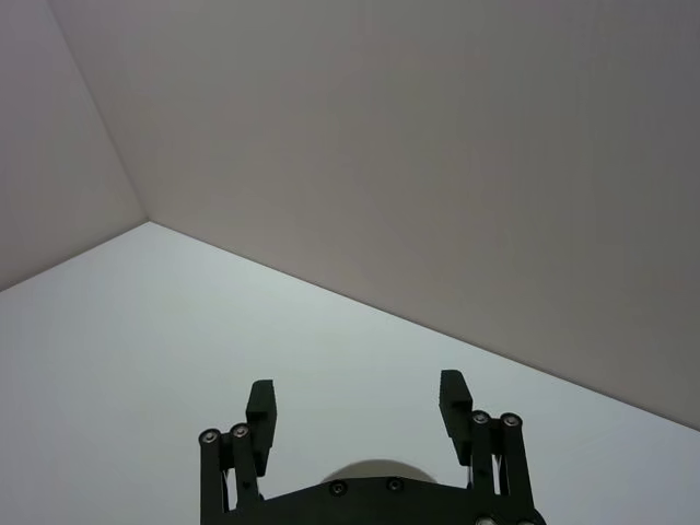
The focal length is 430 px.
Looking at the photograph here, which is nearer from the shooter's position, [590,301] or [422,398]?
[590,301]

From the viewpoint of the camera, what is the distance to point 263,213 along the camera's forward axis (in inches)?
23.37

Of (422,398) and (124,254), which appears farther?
(124,254)

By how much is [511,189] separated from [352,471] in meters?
0.234

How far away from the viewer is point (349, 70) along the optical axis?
0.379 metres

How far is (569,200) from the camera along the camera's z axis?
307mm

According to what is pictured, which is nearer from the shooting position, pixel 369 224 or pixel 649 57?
pixel 649 57

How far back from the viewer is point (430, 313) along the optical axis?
467 mm

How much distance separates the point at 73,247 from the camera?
29.16 inches

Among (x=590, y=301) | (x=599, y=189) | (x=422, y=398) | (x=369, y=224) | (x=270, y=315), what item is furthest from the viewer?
(x=270, y=315)

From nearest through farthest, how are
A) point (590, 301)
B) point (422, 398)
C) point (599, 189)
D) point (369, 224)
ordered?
point (599, 189) → point (590, 301) → point (422, 398) → point (369, 224)

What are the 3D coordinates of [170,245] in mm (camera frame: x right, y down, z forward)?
(-297, -29, 718)

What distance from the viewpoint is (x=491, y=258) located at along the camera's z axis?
0.379 meters

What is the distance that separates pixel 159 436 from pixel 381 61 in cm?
40.1

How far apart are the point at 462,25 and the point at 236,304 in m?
0.410

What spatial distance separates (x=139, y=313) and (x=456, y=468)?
1.483 feet

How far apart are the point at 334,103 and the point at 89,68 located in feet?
1.801

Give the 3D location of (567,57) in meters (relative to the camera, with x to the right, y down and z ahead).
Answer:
(0.135, -0.127, 0.263)

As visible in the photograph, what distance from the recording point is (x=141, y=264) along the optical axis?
2.259 feet

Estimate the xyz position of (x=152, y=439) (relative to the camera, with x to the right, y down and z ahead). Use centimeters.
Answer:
(-18.9, 17.1, 41.5)

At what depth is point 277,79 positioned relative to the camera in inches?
17.49

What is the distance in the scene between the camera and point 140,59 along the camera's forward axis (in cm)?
60.2

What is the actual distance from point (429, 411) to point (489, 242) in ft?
0.531
